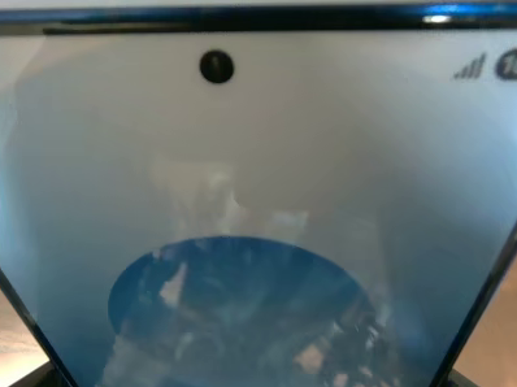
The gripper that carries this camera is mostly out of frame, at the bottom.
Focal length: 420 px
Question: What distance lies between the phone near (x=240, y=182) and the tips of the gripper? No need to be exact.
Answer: 5 centimetres.

